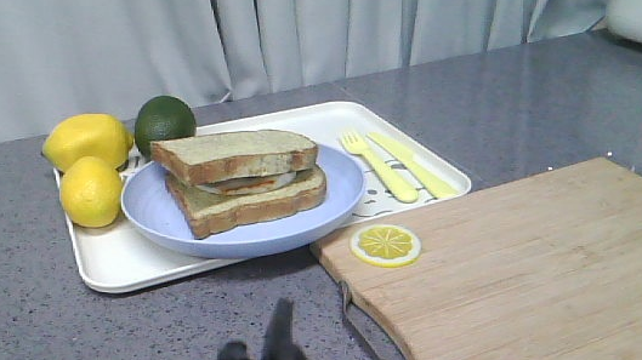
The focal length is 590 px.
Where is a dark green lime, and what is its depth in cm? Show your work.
Location: (166, 119)
Endpoints: (134, 138), (190, 108)
Size in the image = √((190 - 134)² + (138 - 108)²) = 64 px
Actual size ≈ 6.8 cm
Distance = focal length · actual size / size in the image = 590 · 6.8 / 64 = 62.7 cm
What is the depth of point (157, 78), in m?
0.775
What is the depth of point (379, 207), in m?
0.573
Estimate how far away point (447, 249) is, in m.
0.490
